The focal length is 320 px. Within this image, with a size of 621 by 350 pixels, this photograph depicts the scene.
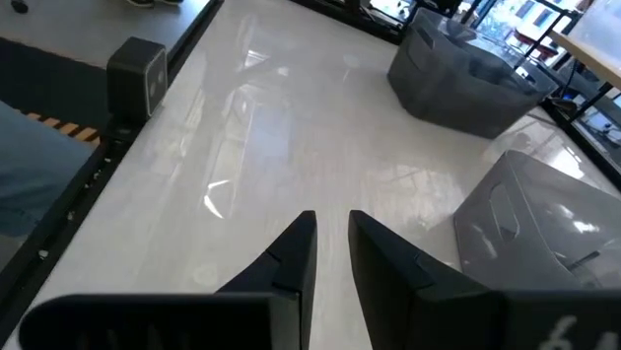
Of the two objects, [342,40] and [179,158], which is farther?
[342,40]

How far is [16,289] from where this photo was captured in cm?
15.8

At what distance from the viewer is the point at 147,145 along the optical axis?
0.246 metres

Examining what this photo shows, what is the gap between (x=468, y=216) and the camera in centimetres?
29.4

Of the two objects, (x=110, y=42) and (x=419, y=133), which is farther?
(x=110, y=42)

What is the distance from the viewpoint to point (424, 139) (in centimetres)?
41.0

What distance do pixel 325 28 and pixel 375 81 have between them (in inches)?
5.78

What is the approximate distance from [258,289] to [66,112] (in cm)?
137.5

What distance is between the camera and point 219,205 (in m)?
0.233

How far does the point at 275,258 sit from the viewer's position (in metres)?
0.073

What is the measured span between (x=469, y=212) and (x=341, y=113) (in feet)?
0.569

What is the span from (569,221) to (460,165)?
0.422 ft

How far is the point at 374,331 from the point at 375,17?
0.637 meters

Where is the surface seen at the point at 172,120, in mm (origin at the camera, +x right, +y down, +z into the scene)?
(-114, -45, 273)

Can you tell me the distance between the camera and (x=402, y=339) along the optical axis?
2.69 inches

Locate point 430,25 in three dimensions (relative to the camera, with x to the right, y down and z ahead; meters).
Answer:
(0.148, -0.186, 0.403)

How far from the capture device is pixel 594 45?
475 millimetres

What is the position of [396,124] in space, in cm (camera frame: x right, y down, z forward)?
(10.8, -6.3, 41.1)

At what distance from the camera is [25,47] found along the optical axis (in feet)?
4.143

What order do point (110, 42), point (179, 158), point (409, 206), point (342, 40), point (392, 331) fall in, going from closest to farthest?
point (392, 331) → point (179, 158) → point (409, 206) → point (342, 40) → point (110, 42)

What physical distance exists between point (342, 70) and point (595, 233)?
0.339 m

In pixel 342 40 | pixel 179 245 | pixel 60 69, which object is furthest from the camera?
pixel 60 69

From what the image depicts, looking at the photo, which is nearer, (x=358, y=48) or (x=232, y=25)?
(x=232, y=25)
